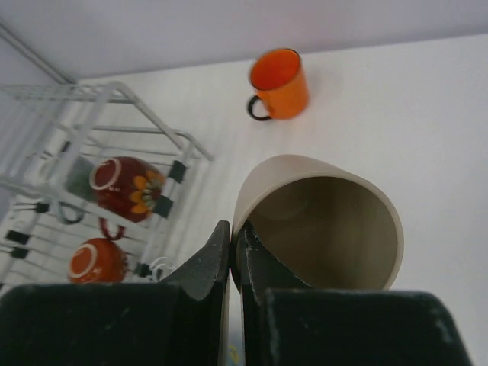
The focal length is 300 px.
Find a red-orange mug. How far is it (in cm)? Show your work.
Pixel: (277, 76)
Edges: (277, 49), (277, 118)
Span in pixels = 118 - 49 = 69 px
Actual span ≈ 11.1 cm
Depth = focal length * actual span / span in pixels = 300 * 11.1 / 69 = 48.3 cm
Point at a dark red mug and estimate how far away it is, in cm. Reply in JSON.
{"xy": [126, 183], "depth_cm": 45.7}
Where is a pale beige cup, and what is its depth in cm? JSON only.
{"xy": [328, 224], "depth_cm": 19.5}
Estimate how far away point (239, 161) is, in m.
0.54
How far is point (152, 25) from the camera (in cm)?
62.1
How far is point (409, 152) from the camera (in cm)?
43.3
